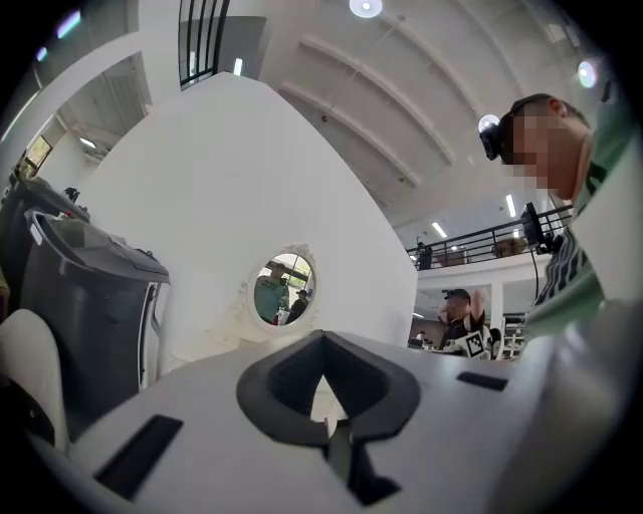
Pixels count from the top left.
Looking at this photo, what's the depth of the spot at <240, 283> (cm)? Digits only. 98
Of the spot at <368, 169> and the spot at <257, 196>, which is a longer way from the camera? spot at <368, 169>
From the camera, how far is the spot at <204, 269> (cm)? Digits only. 88
Depth reading at the spot at <307, 286> (cm)? Digits only. 123
Please tell me the depth of the spot at <346, 221> as seen from the camera. I need it in cm. Digits only. 152
